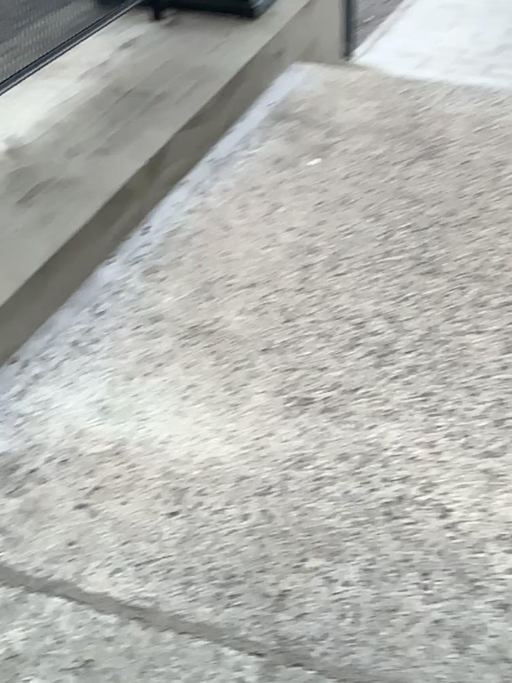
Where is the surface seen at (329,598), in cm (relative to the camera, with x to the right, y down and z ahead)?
(12, 42, 180)

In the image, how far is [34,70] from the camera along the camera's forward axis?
3.20m

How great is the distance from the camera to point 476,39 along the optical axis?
13.3ft

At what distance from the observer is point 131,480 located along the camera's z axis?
205 centimetres

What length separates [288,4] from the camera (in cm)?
381

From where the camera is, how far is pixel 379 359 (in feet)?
7.67

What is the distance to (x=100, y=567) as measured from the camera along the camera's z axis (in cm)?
187

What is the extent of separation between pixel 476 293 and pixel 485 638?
39.9 inches

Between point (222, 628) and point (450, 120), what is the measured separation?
210 centimetres

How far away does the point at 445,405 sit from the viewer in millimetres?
2204

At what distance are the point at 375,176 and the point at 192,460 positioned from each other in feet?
4.20

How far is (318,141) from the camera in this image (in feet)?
10.7

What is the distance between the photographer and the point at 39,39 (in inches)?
120

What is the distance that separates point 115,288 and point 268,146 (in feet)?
2.91

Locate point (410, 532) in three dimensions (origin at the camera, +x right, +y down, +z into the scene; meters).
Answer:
(0.27, 0.33, 1.92)

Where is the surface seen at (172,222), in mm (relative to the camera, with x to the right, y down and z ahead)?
(-224, -317, 2847)
